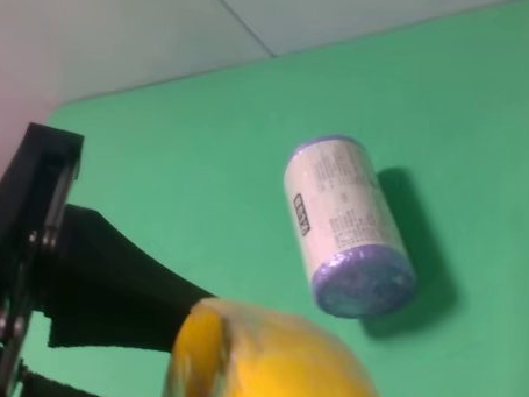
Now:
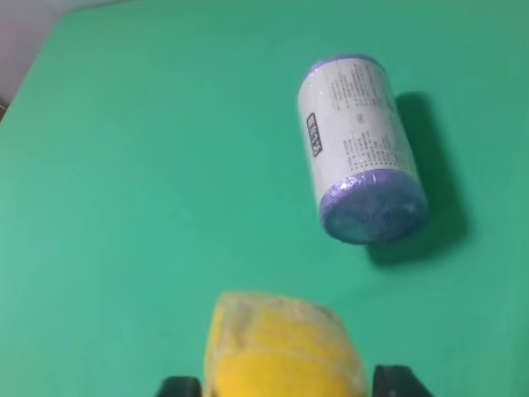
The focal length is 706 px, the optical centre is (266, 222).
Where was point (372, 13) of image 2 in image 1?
[350, 94]
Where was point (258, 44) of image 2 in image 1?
[244, 128]
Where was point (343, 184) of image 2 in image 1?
[332, 261]
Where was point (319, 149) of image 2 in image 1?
[307, 228]
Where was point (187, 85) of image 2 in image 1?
[178, 170]
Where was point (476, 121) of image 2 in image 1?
[455, 192]
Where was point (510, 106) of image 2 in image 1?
[487, 176]
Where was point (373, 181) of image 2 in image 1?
[361, 257]
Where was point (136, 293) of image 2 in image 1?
[137, 379]
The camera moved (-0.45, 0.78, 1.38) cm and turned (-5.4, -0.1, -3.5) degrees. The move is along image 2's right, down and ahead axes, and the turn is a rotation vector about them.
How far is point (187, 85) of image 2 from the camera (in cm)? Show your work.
Match in image 1: (178, 170)
Lens distortion: small
Corrected for the turn = (178, 170) rotated by (5.4, 0.1, 3.5) degrees = (184, 97)
Disparity in y = 97 - 85 = 12 px
Pixels from centre = 97 - 222 = -125 px
Depth = (focal length · move down - pixels from centre · move ahead) / disparity = (706 · 0.78 - (-125) · 1.38) / 12 = (550.68 - (-172.5)) / 12 = 723.18 / 12 = 60.3 cm
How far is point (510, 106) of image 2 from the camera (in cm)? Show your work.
Match in image 1: (487, 176)
Lens distortion: small
Corrected for the turn = (487, 176) rotated by (5.4, 0.1, 3.5) degrees = (495, 122)
Disparity in y = 122 - 106 = 16 px
Pixels from centre = 122 - 222 = -100 px
Depth = (focal length · move down - pixels from centre · move ahead) / disparity = (706 · 0.78 - (-100) · 1.38) / 16 = (550.68 - (-138)) / 16 = 688.68 / 16 = 43.0 cm
